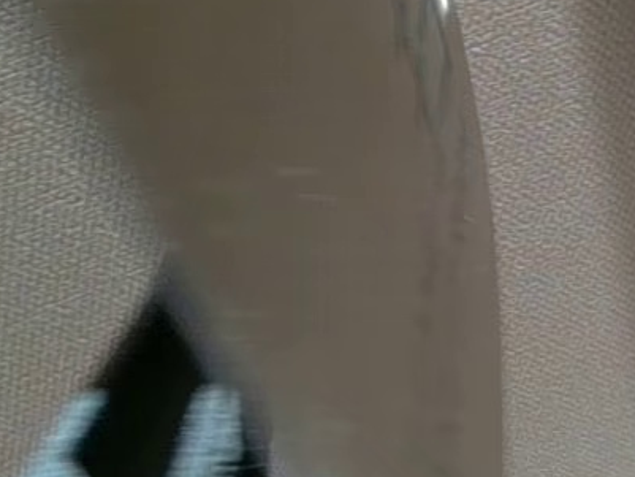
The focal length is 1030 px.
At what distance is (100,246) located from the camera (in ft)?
0.62

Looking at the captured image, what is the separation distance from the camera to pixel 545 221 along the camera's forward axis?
0.21 metres

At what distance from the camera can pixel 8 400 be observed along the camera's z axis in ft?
0.68

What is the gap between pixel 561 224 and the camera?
208 millimetres

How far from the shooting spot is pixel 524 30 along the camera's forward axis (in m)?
0.18

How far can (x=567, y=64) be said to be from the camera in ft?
0.60

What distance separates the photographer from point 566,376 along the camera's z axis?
234 mm

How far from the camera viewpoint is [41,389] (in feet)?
0.68

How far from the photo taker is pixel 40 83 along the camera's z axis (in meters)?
0.17
